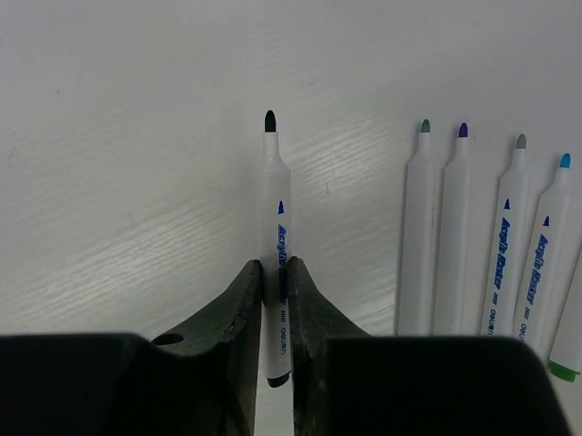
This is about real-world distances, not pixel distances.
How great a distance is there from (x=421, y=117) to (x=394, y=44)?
0.036 meters

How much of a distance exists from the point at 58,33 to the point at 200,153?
8.1cm

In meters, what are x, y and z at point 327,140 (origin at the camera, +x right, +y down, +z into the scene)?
(0.017, -0.036, 0.175)

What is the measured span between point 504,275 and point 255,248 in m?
0.120

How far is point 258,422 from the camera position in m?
0.179

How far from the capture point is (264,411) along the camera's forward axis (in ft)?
0.587

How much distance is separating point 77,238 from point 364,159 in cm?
13.8

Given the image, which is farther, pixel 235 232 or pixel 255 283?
pixel 235 232

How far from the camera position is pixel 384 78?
0.175 meters

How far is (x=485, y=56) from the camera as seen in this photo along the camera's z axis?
0.178 meters

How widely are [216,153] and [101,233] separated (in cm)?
6.4

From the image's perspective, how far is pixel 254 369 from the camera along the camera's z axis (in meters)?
0.105

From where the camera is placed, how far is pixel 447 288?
0.178 m

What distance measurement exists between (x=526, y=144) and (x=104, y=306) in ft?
0.706

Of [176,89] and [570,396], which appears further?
[570,396]

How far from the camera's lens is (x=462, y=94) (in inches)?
6.99

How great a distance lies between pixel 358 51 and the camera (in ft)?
0.569

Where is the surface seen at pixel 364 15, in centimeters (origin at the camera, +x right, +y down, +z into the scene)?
(3.4, -9.4, 17.3)

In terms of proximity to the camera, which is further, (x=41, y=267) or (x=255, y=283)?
(x=41, y=267)

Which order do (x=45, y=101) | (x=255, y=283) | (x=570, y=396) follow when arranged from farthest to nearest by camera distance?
(x=570, y=396)
(x=45, y=101)
(x=255, y=283)

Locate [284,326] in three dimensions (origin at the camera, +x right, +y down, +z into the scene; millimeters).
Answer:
(-3, 41, 141)

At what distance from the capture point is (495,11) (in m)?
0.177

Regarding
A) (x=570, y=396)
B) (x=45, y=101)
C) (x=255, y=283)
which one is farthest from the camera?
(x=570, y=396)
